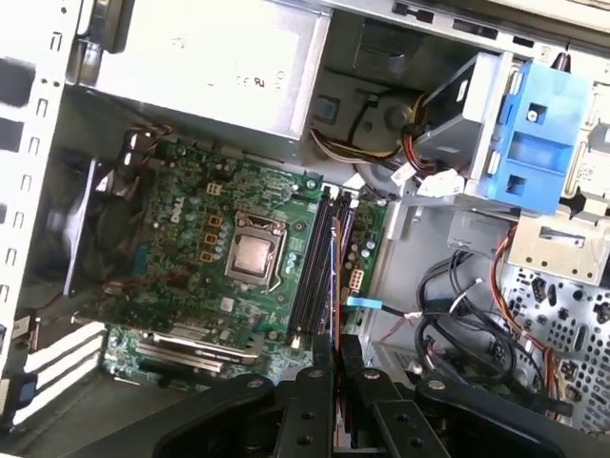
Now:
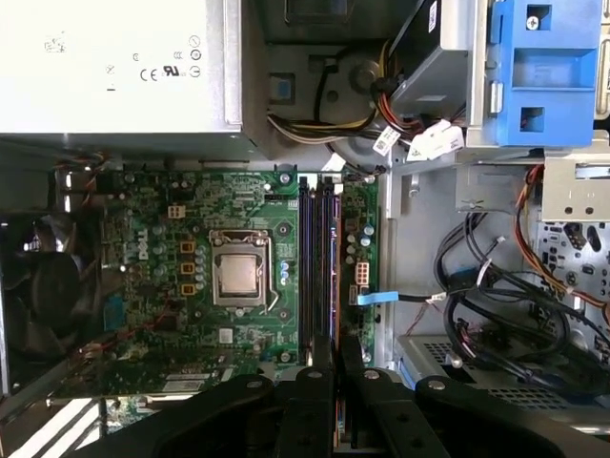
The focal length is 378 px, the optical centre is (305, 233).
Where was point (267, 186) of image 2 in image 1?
[295, 187]
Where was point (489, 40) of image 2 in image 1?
[498, 120]
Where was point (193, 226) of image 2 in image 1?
[223, 205]
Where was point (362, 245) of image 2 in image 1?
[362, 256]
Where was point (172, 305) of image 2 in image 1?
[188, 267]
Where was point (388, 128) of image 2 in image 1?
[407, 164]
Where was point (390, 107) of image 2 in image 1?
[413, 148]
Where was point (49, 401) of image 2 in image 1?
[73, 318]
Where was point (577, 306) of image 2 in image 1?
[527, 349]
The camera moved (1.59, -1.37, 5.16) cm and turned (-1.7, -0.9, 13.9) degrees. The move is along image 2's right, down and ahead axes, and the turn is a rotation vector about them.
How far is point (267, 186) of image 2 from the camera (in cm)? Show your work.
In image 1: (295, 187)
Lens distortion: small
With the camera's turn undone = (295, 187) rotated by (1.7, 0.9, -13.9) degrees = (289, 179)
Disparity in x = 289 - 267 = 22 px
Pixels from centre = 289 - 305 = -16 px
Depth = (focal length * move right - pixels from centre * move ahead) / disparity = (378 * 1.59 - (-16) * 5.16) / 22 = (601.02 - (-82.56)) / 22 = 683.58 / 22 = 31.1 cm
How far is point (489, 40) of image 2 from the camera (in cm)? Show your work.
In image 1: (498, 120)
Lens distortion: small
With the camera's turn undone = (498, 120) rotated by (1.7, 0.9, -13.9) degrees = (473, 62)
Disparity in y = 62 - 40 = 22 px
Pixels from centre = 62 - 233 = -171 px
Depth = (focal length * move down - pixels from centre * move ahead) / disparity = (378 * (-1.37) - (-171) * 5.16) / 22 = (-517.86 - (-882.36)) / 22 = 364.5 / 22 = 16.6 cm
